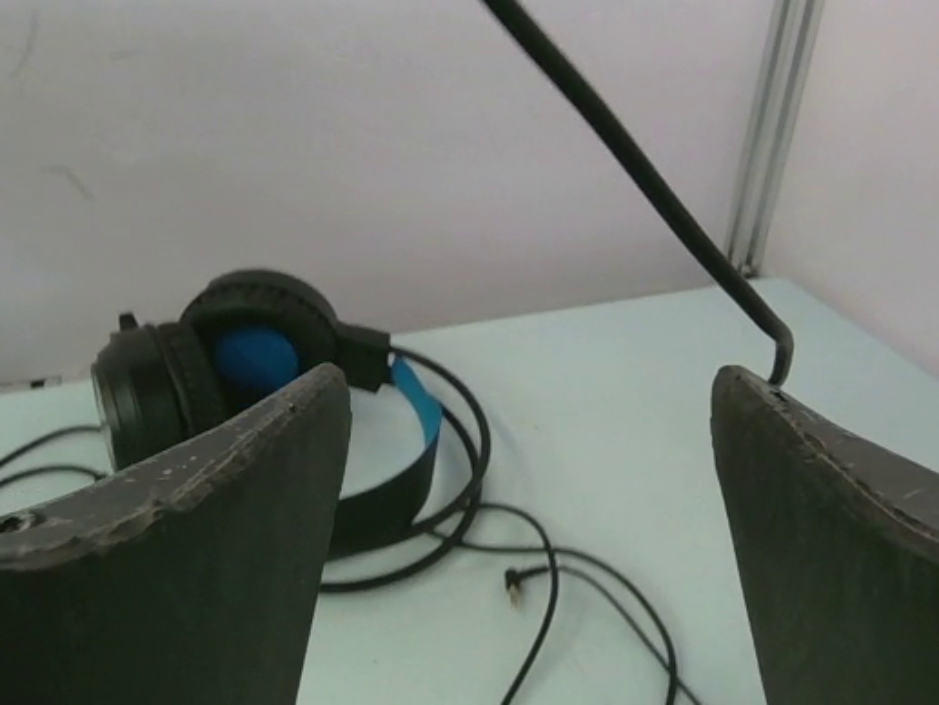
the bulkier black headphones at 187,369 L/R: left
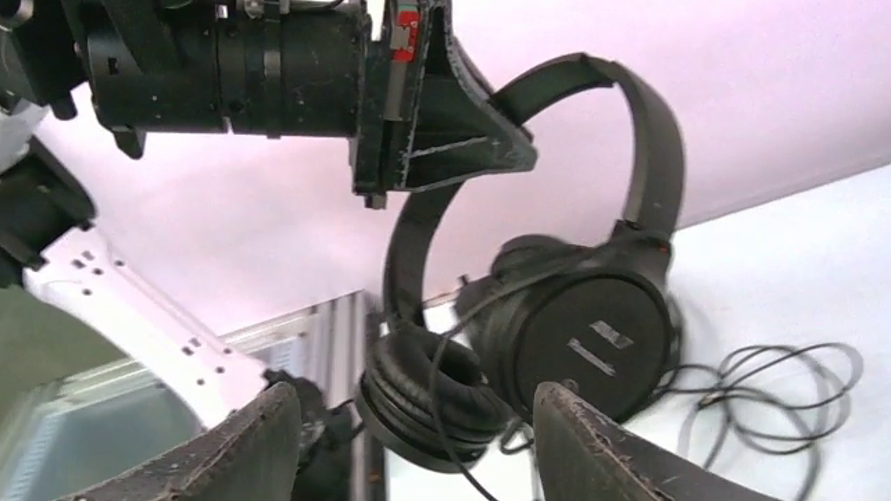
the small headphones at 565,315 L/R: right
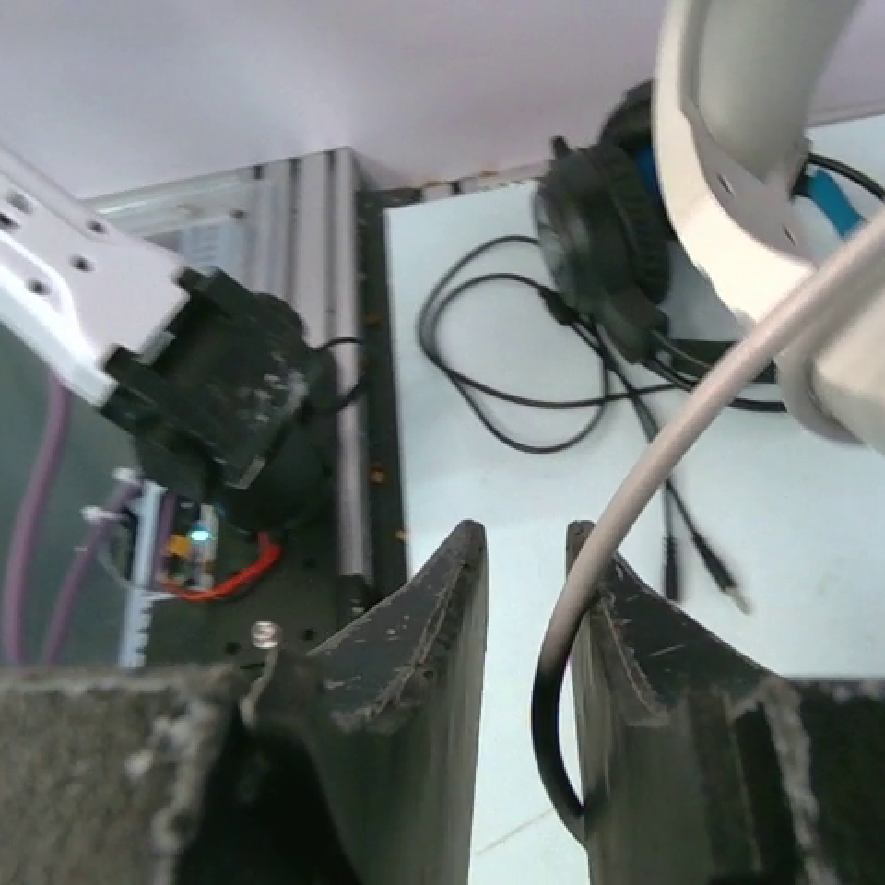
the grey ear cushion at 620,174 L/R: right
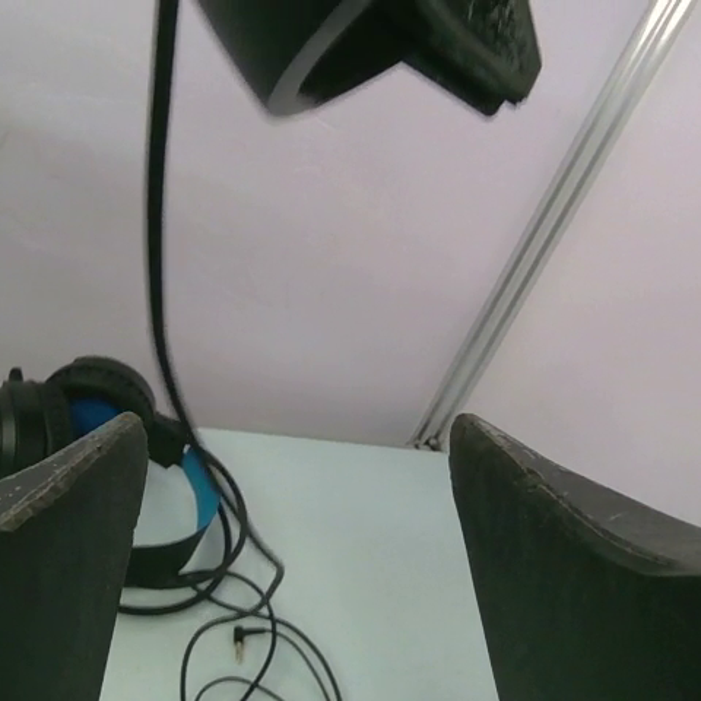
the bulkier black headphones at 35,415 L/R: left
